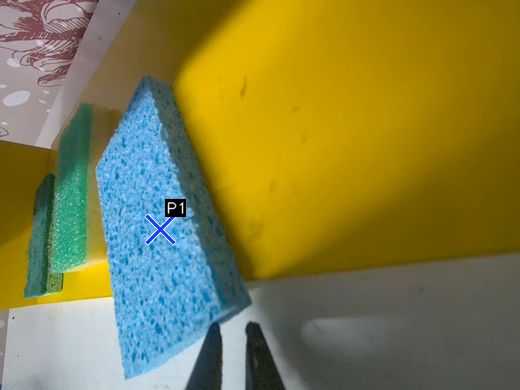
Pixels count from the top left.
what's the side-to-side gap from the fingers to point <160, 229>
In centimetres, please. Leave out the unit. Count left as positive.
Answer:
3.2
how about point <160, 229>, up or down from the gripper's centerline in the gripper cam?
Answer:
up
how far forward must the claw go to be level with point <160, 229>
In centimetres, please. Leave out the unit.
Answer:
3.0
